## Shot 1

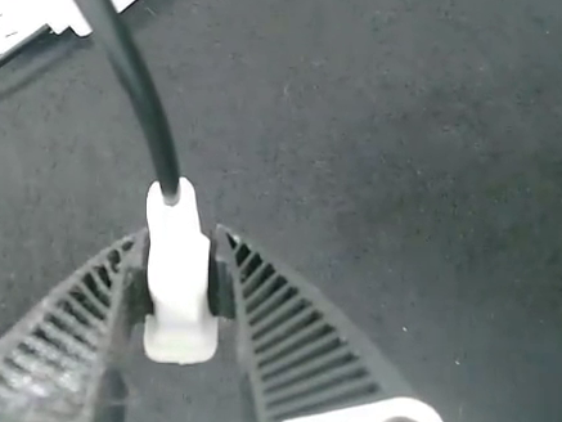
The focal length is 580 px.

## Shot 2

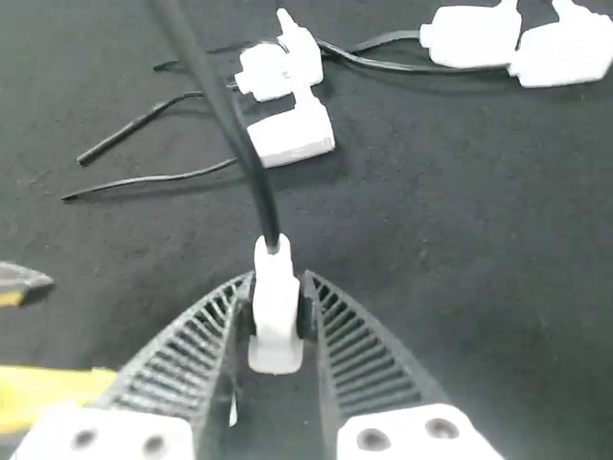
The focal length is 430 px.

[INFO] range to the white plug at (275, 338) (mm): 125
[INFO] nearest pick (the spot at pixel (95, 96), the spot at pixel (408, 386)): spot at pixel (408, 386)
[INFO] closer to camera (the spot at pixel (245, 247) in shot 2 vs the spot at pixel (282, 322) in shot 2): spot at pixel (282, 322) in shot 2
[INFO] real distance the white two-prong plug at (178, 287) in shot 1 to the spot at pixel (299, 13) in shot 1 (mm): 164
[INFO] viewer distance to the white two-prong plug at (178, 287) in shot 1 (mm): 123
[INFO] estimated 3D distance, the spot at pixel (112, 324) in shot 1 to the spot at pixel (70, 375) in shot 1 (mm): 13
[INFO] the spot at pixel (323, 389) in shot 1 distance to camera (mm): 90
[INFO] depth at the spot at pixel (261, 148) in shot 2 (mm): 254
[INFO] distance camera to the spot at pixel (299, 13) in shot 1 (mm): 249
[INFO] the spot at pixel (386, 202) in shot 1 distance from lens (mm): 222
